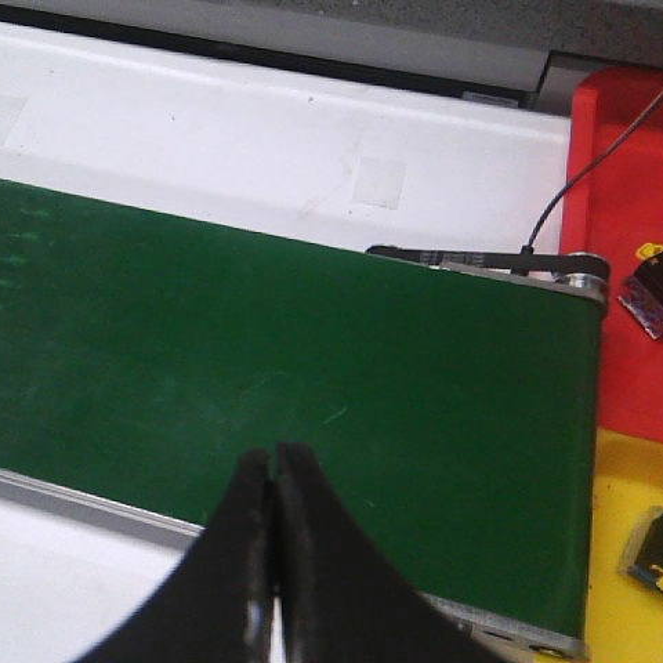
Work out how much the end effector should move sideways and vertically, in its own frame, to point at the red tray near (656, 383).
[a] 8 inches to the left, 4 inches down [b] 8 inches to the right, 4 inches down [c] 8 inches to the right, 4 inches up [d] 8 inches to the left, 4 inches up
b
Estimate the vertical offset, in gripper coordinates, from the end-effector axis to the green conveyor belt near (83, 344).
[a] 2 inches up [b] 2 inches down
b
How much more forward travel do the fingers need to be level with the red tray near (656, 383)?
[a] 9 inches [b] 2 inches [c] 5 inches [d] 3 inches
a
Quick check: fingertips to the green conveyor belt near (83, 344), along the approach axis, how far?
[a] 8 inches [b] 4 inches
a
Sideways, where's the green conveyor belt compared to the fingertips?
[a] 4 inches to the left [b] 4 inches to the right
a
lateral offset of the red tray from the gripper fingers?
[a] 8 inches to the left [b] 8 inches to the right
b
